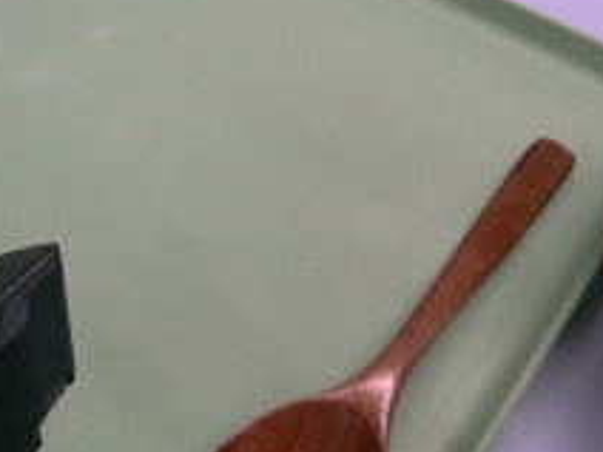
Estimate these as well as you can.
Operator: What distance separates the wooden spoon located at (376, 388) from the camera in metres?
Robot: approx. 0.158 m
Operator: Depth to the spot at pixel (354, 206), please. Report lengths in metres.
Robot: approx. 0.202 m
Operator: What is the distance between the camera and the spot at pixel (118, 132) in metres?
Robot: approx. 0.221 m
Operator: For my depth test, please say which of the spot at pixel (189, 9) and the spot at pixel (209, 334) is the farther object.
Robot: the spot at pixel (189, 9)
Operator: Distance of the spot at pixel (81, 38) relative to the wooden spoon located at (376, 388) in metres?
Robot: approx. 0.184 m
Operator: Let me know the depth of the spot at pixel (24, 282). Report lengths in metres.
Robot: approx. 0.079 m
